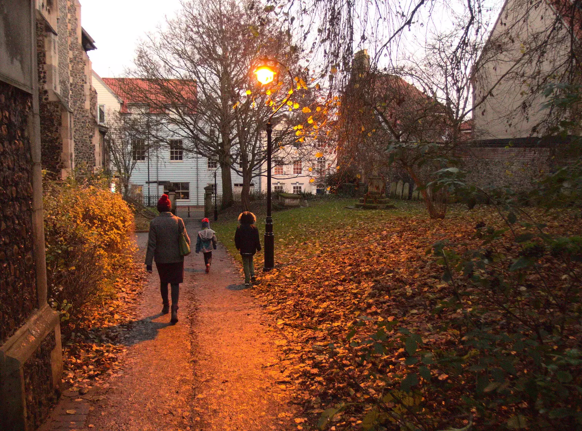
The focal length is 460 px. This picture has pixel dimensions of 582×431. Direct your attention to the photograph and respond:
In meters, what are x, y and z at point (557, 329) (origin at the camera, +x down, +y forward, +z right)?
(0.81, 3.29, 1.89)

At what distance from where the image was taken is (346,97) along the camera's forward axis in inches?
271

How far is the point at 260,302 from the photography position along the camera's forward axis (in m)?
8.80

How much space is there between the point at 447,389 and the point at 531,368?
0.61 meters

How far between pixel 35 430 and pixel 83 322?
276cm

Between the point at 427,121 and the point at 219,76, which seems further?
the point at 219,76

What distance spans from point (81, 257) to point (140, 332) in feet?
4.65

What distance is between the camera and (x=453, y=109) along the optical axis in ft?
49.1

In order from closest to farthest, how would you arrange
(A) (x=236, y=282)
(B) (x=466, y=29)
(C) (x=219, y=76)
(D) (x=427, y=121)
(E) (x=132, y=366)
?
(E) (x=132, y=366) → (B) (x=466, y=29) → (A) (x=236, y=282) → (D) (x=427, y=121) → (C) (x=219, y=76)

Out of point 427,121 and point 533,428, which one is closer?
point 533,428

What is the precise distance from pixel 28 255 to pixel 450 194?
371 centimetres

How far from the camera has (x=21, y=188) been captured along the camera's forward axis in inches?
161

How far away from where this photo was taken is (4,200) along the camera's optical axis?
371cm

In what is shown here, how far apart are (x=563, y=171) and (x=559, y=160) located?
1703mm

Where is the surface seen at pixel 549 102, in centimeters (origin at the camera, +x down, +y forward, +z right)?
(-90, 368, 205)

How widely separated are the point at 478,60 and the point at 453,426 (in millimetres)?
6596

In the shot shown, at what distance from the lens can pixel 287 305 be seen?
8.37 metres

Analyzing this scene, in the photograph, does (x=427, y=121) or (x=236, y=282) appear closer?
(x=236, y=282)

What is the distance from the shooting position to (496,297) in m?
5.07

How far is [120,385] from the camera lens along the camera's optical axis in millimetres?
4945

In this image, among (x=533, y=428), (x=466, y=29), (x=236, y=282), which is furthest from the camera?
(x=236, y=282)

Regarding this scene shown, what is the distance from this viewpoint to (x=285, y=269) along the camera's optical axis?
11594mm

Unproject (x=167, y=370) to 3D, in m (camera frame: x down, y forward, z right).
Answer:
(1.81, 5.39, -1.44)
